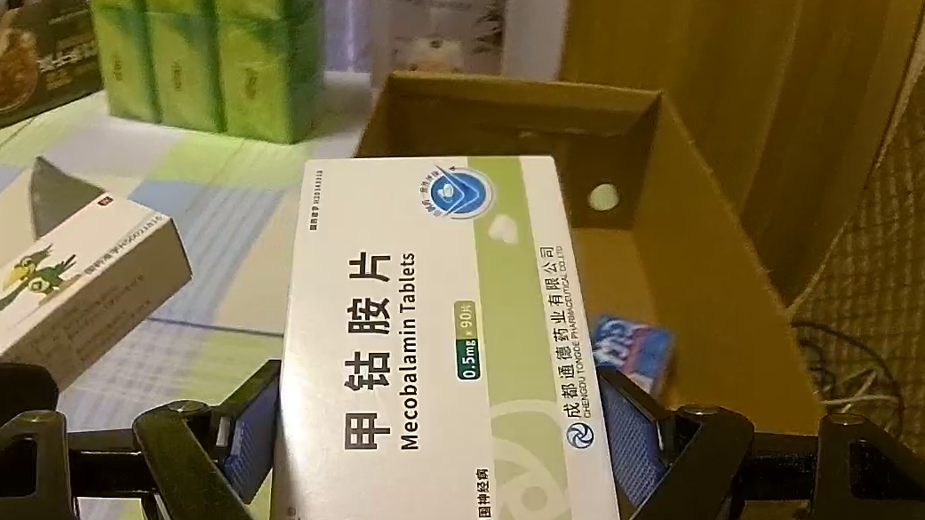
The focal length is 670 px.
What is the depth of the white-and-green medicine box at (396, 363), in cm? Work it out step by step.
Real size ≈ 6.3 cm
Edges: (282, 362), (593, 367)
Size in pixels = √((593 - 282)² + (367 - 362)²) = 311 px
Distance from the camera = focal length × real size / size in pixels = 670 × 6.3 / 311 = 13.6 cm
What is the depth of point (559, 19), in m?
0.798
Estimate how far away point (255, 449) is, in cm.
11.0
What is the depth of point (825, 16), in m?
0.723
